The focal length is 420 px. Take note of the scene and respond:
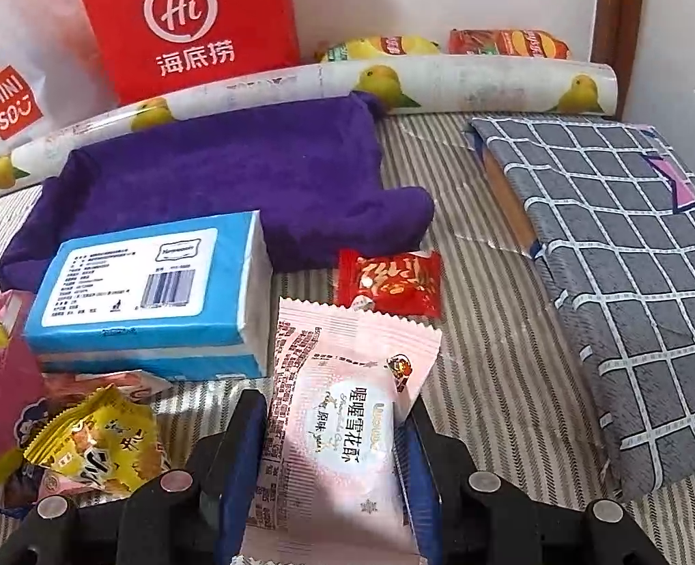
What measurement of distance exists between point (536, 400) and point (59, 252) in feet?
1.07

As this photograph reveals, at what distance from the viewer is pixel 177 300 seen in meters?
0.21

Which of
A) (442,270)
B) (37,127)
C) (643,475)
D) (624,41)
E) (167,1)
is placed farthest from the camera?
(624,41)

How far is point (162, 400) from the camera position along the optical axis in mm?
236

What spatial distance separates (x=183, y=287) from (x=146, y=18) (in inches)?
14.04

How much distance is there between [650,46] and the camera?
41.4cm

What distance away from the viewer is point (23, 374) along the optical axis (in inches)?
6.68

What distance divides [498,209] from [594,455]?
20.8 centimetres

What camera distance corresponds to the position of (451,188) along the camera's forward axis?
35.3 cm

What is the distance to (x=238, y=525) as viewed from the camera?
7.2cm

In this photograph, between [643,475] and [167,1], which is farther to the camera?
[167,1]

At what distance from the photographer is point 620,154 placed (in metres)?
0.33

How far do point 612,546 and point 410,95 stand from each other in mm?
432

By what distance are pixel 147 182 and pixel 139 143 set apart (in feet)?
0.20

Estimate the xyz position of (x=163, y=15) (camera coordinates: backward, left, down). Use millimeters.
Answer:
(-361, 197, -295)

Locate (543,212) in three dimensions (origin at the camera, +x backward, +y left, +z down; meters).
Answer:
(-0.260, -0.133, -0.048)

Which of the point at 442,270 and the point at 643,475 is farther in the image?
the point at 442,270

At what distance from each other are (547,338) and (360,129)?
9.39 inches

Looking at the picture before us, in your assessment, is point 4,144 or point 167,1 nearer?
point 167,1

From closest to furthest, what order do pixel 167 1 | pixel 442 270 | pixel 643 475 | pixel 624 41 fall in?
1. pixel 643 475
2. pixel 442 270
3. pixel 167 1
4. pixel 624 41

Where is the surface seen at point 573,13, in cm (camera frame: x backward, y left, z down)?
(-47.4, -34.7, -41.0)

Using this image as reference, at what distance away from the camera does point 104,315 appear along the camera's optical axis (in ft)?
0.68

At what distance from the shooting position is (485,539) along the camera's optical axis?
2.44 inches
